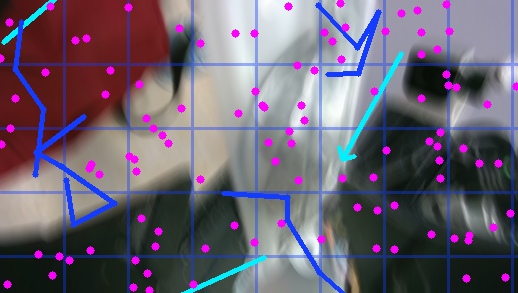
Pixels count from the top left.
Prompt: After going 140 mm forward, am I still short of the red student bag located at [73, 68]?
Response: no

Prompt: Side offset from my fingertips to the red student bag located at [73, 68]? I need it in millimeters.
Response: left 143 mm

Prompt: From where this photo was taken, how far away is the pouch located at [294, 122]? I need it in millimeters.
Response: 118 mm

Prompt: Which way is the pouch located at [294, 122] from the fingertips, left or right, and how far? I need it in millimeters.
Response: right 14 mm

